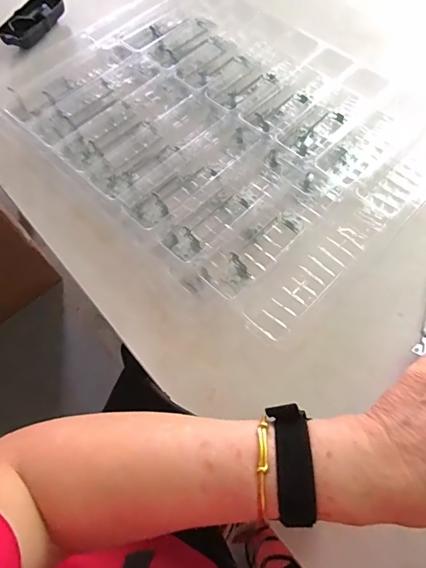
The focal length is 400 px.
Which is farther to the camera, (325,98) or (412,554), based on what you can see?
(325,98)

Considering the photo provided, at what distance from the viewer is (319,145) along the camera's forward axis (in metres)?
0.443

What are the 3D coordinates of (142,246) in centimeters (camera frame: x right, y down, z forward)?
(-7.4, -4.0, 42.8)

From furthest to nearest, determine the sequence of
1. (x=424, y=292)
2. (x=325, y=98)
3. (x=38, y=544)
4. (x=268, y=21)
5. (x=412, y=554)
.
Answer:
(x=268, y=21) > (x=325, y=98) > (x=424, y=292) > (x=412, y=554) > (x=38, y=544)

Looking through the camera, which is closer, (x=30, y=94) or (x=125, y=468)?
(x=125, y=468)

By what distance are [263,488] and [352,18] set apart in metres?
0.646

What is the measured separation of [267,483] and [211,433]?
46mm

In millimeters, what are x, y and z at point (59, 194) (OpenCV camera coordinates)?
(-181, -106, 487)

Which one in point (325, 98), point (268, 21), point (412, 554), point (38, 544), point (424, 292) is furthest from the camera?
point (268, 21)

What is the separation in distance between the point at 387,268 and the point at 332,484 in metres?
0.255

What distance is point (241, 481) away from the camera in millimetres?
248

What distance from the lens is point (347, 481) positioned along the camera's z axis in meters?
0.233

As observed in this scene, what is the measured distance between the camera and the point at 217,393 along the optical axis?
0.368m

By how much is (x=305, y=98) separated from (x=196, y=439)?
1.329 ft

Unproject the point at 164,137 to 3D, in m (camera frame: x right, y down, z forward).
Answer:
(-0.055, -0.170, 0.463)

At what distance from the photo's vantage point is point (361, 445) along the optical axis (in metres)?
0.241

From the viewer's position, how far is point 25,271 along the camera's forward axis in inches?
51.00

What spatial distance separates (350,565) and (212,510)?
14.7 cm

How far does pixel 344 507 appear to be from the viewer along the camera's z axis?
0.232 metres

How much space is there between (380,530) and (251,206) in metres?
0.306

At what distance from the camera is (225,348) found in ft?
1.259

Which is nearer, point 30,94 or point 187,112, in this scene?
point 187,112

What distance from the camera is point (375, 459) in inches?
9.21
